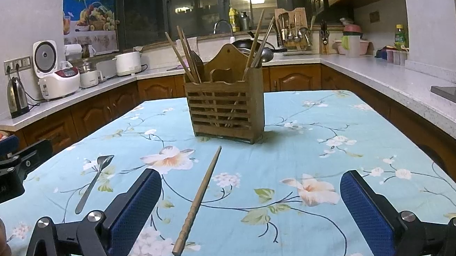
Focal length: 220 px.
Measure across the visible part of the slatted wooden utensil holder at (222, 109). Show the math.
True span ≈ 18.7 cm
Opposite edges: (222, 47), (226, 137)
Span in pixels = √((226 − 222)² + (137 − 47)²) = 90 px
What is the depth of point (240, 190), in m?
0.264
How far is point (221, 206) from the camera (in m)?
0.236
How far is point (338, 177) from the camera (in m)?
0.264
